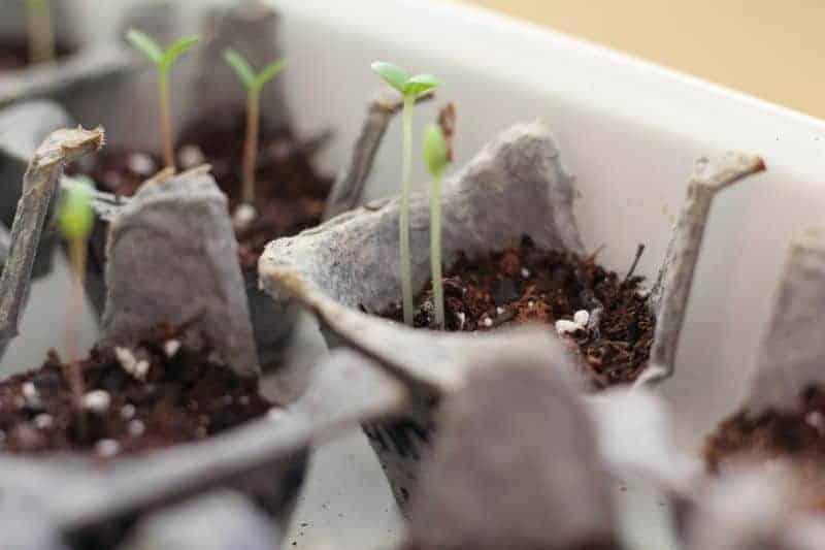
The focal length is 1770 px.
Input: Depth reading at the thin green stem @ [406, 213], in inches?
Output: 8.5 inches
Input: What's the distance from my viewpoint to the green leaf @ [76, 209], in inches?
Output: 7.0 inches
Input: Taking depth into account, what's the distance between the green leaf @ [76, 209] and the small sprout @ [406, 185], in inches?
Output: 1.9 inches
Input: Tell me the distance between the thin green stem @ [406, 213] and point [644, 105]. I need it in inches.
Output: 1.5 inches
Input: How far does point [94, 413] sit from point [623, 23], in inches?
Output: 4.8 inches
Input: Estimate how far from the lens the small sprout @ [406, 185] is. I need it in inches.
Output: 8.4 inches
Input: Find the distance between point [94, 413] and the camera. I need it in inches.
Output: 7.9 inches
Input: Report the depth value at point [644, 105]. I need it in inches.
Output: 9.1 inches
